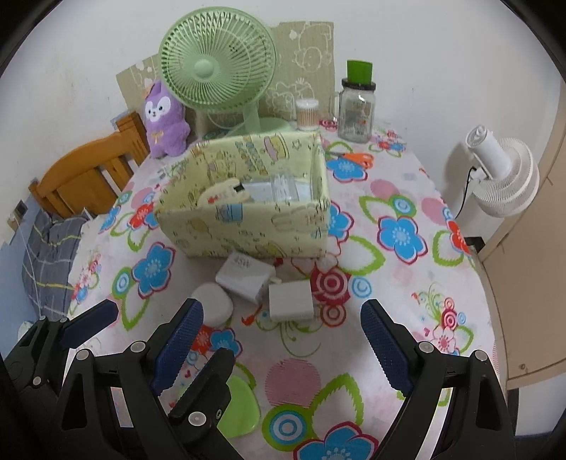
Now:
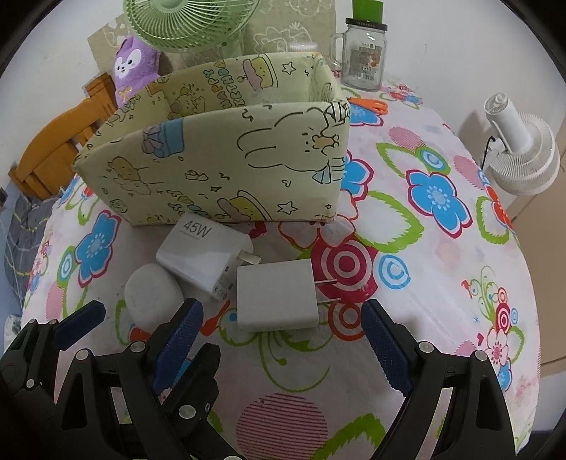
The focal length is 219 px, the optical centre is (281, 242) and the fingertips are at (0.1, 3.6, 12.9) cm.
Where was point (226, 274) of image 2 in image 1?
[262, 289]
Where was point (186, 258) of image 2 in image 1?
[237, 280]
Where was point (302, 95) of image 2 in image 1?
[306, 164]
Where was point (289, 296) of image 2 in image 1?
[297, 300]
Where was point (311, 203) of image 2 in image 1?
[310, 248]
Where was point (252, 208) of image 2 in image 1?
[275, 250]
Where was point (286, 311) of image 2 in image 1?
[296, 308]
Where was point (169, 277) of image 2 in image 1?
[224, 292]
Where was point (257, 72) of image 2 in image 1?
[274, 147]
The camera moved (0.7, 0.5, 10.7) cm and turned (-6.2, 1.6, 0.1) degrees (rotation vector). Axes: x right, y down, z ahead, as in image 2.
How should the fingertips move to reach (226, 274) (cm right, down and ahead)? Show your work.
In image 1: (262, 289)
Lens distortion: too large to triangulate
Depth: about 13.2 cm
Right of the camera = (x - centre x) * depth / focal length = (226 - 281) * 13.2 / 219 = -3.3 cm
Down from the camera = (y - centre y) * depth / focal length = (274 - 242) * 13.2 / 219 = 1.9 cm
Offset = (right, down, depth) - fingertips = (-3.3, 1.9, 13.2) - (0.1, 3.6, 12.9) = (-3.4, -1.7, 0.3) cm
Is that point where the fingertips would close? maybe
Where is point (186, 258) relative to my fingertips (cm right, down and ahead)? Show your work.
In image 1: (237, 280)
Lens distortion: too large to triangulate
Depth: about 13.4 cm
Right of the camera: about -6.3 cm
Down from the camera: about 1.1 cm
Offset = (right, down, depth) - fingertips = (-6.3, 1.1, 13.4) - (0.1, 3.6, 12.9) = (-6.4, -2.5, 0.5) cm
Is that point where the fingertips would close? no
